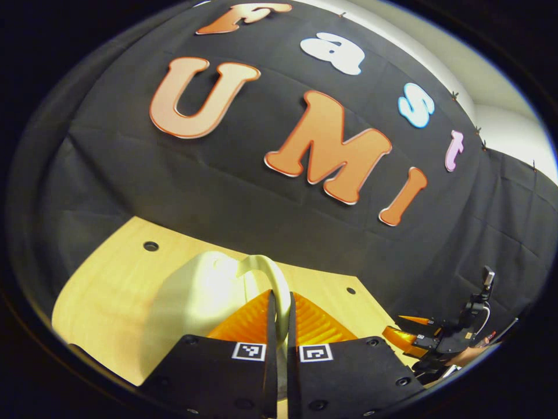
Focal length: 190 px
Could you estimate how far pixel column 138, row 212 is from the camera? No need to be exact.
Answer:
approx. 23in
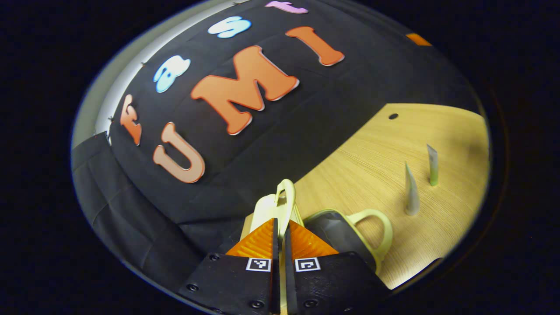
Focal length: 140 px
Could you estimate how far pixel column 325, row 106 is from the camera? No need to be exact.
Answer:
approx. 21in
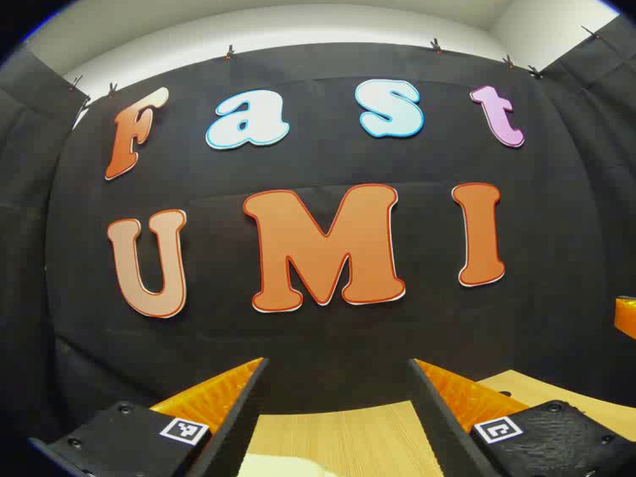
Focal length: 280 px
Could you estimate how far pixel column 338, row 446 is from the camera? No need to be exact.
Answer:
approx. 15in
